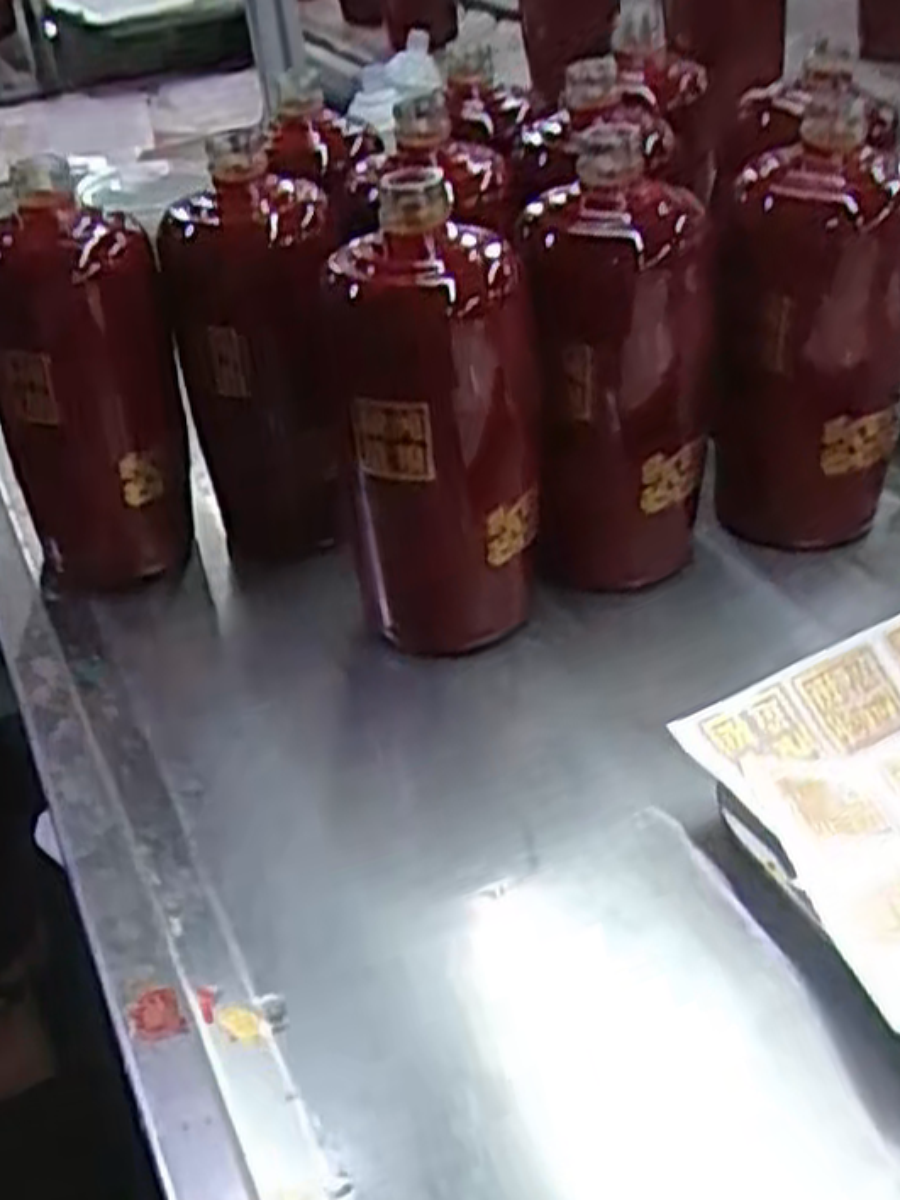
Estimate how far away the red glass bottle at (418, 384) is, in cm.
53.3
